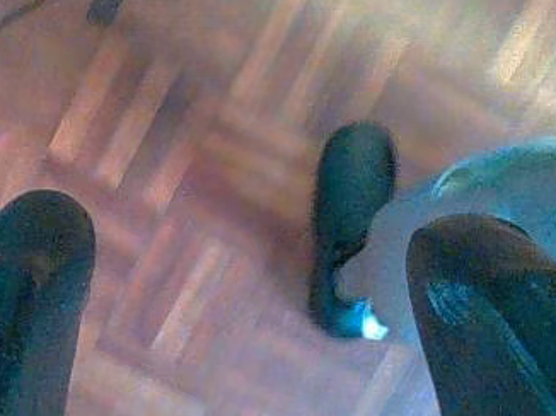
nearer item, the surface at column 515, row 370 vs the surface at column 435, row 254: The surface at column 515, row 370.
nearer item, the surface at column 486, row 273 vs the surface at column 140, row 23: The surface at column 486, row 273.
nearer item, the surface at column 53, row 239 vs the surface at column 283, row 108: The surface at column 53, row 239.
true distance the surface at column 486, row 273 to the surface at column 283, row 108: 0.590m.
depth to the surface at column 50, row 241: 0.083m.
